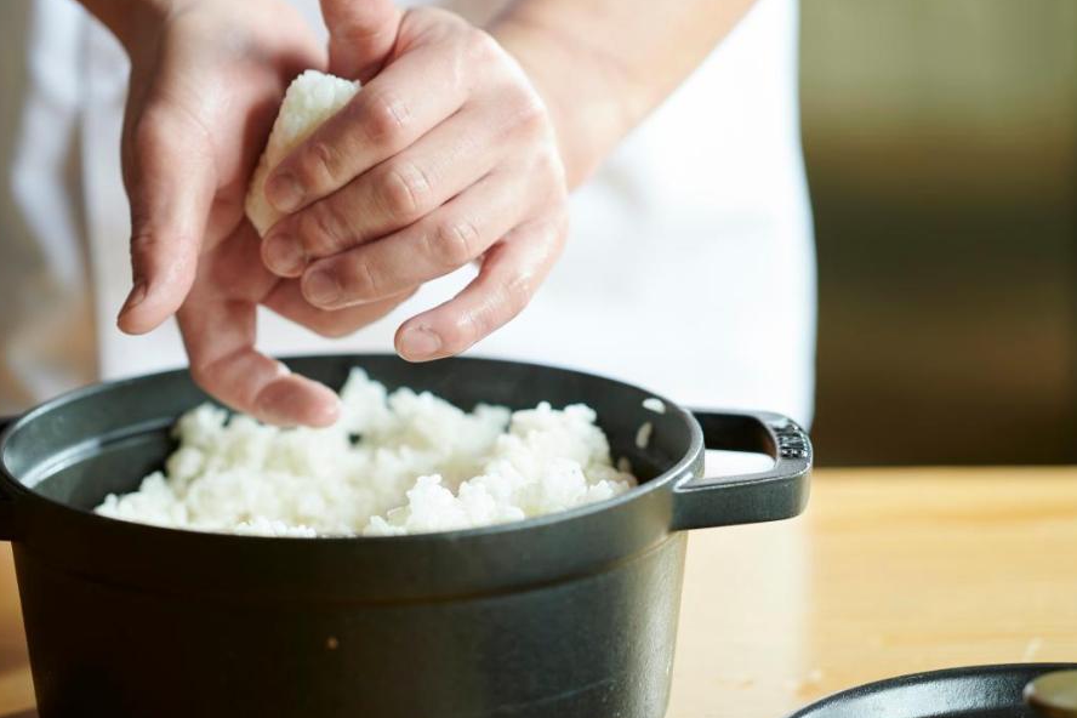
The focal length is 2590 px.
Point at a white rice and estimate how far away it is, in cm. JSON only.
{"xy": [376, 471], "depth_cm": 81.8}
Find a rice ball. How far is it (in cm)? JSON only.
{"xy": [292, 132], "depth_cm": 81.5}
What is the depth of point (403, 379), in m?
0.86
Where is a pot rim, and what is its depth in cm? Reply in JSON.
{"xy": [337, 539], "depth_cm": 66.8}
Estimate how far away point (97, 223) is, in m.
1.04
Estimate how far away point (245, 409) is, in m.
0.83
